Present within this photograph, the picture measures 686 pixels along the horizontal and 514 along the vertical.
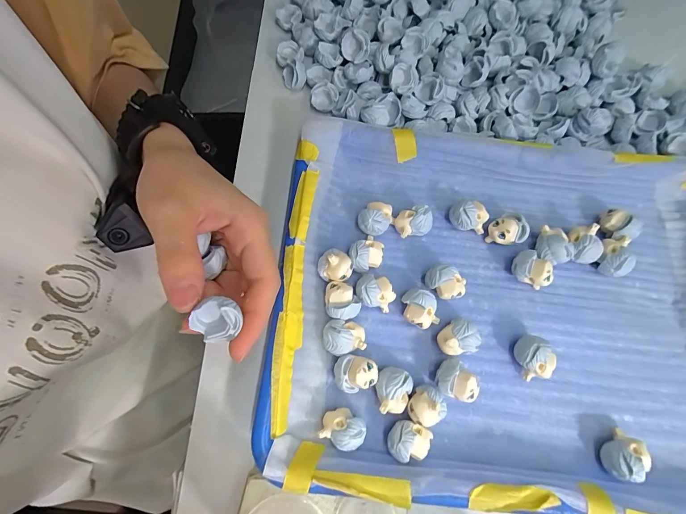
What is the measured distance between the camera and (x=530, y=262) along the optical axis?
24.1cm

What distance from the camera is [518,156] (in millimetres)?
261

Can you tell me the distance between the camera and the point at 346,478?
199 mm

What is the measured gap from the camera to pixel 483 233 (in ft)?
0.872

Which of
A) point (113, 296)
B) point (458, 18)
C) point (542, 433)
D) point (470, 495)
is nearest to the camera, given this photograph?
point (470, 495)

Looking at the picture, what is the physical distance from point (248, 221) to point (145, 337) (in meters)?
0.195

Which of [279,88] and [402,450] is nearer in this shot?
[402,450]

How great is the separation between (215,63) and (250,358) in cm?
83.2

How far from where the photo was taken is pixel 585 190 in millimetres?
274

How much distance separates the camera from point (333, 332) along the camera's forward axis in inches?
8.89

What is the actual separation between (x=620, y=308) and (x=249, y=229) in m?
0.271

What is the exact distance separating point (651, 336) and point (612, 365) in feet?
0.127

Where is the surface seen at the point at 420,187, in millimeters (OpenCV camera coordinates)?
(63, -56, 276)

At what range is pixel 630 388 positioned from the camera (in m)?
0.241

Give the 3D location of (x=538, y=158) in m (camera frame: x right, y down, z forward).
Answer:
(0.150, -0.076, 0.261)

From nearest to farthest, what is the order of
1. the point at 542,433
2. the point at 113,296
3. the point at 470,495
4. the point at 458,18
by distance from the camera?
the point at 470,495, the point at 542,433, the point at 113,296, the point at 458,18

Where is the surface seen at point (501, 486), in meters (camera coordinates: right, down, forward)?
(0.094, 0.136, 0.201)

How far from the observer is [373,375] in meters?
0.222

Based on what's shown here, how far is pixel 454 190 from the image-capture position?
280mm

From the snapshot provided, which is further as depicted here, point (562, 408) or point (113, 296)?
point (113, 296)

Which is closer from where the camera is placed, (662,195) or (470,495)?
(470,495)

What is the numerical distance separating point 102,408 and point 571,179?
0.420 m

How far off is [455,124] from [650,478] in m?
0.283
